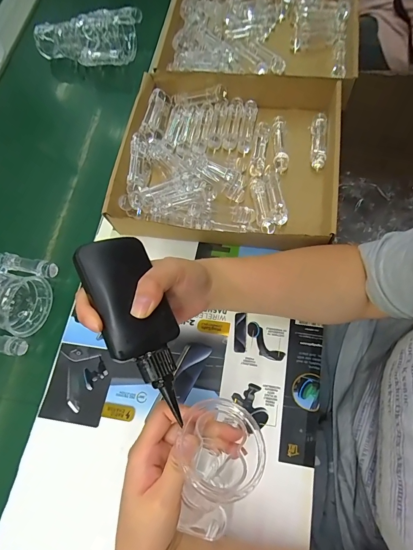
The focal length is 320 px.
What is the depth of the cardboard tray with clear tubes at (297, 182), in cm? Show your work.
Endpoints: (114, 163), (339, 163)
True span ≈ 33.8 cm
Span in the image = 339 − 114 = 225 px
Distance = focal length × true span ÷ span in the image = 320 × 33.8 ÷ 225 = 48.1 cm
